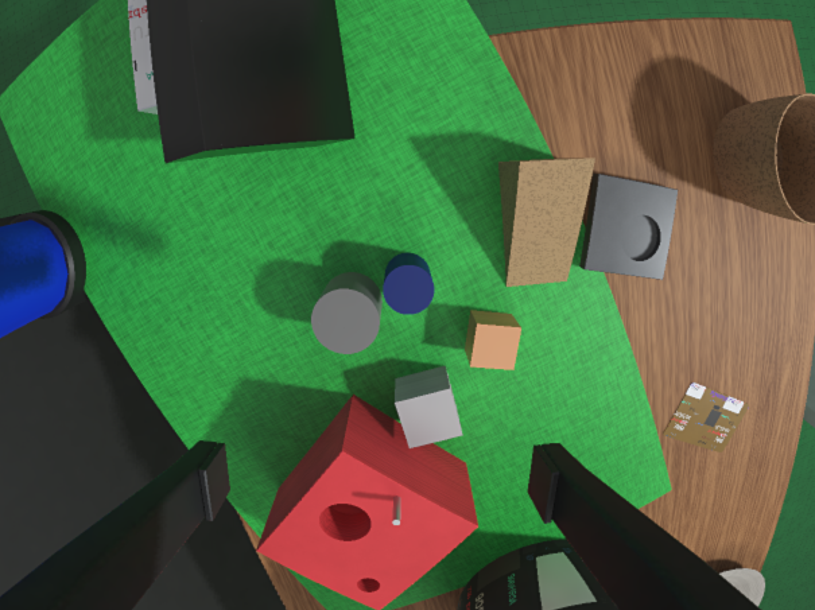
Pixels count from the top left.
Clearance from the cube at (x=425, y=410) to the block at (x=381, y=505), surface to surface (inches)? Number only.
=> 0.2
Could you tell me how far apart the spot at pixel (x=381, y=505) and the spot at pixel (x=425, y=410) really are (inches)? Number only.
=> 2.8
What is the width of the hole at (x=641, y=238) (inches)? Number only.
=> 1.3
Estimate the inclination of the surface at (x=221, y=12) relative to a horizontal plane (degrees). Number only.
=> 60
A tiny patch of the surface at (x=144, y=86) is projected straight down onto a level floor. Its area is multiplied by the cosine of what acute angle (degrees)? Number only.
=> 0
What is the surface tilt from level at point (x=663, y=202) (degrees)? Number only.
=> 0
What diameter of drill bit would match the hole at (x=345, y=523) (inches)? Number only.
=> 1.4
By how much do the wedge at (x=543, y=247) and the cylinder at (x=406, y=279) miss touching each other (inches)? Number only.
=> 2.1
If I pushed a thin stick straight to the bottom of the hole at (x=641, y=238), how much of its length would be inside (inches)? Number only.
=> 0.2
